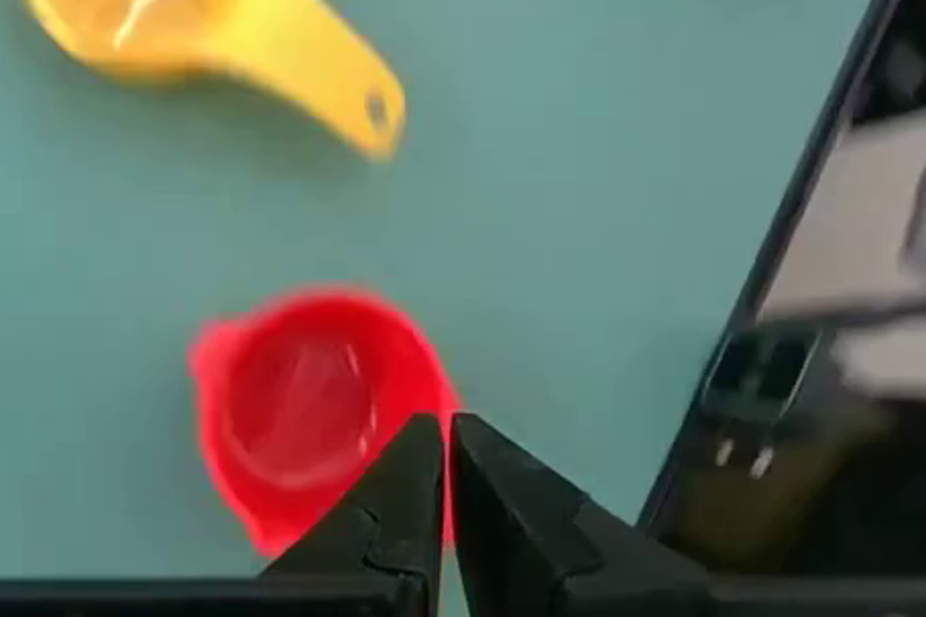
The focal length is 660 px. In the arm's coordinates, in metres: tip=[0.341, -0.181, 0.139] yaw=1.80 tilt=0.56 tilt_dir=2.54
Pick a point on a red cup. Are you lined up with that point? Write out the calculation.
Red cup: pixel (316, 406)
Where the gripper would land: (252, 388)
Error right in the image: about 0.024 m
Error up in the image: about -0.007 m
Image right, in the arm's axes = (cos(yaw), sin(yaw)) = (cos(1.80), sin(1.80)) = (-0.227, 0.974)
Image up, in the arm's axes = (-sin(yaw), cos(yaw)) = (-0.974, -0.227)
Move = error right * image right + error up * image up = 0.024 * (-0.227, 0.974) + (-0.007) * (-0.974, -0.227) = (0.001, 0.025) m
Goal = tip + move = (0.341, -0.181) + (0.001, 0.025) = (0.342, -0.156) m
Length of the move = sqrt(0.001^2 + 0.025^2) = 0.025 m
Lined up (within 0.02 m)? 0.025 >= 0.02, so no
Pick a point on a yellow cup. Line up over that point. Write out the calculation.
Yellow cup: pixel (200, 25)
Where the gripper would land: (252, 388)
Error right in the image: about -0.023 m
Error up in the image: about 0.114 m
Image right, in the arm's axes = (cos(yaw), sin(yaw)) = (cos(1.80), sin(1.80)) = (-0.227, 0.974)
Image up, in the arm's axes = (-sin(yaw), cos(yaw)) = (-0.974, -0.227)
Move = error right * image right + error up * image up = -0.023 * (-0.227, 0.974) + 0.114 * (-0.974, -0.227) = (-0.106, -0.048) m
Goal = tip + move = (0.341, -0.181) + (-0.106, -0.048) = (0.235, -0.229) m
Length of the move = sqrt((-0.106)^2 + (-0.048)^2) = 0.116 m
Lined up to begin with (within 0.02 m)? 0.116 >= 0.02, so no
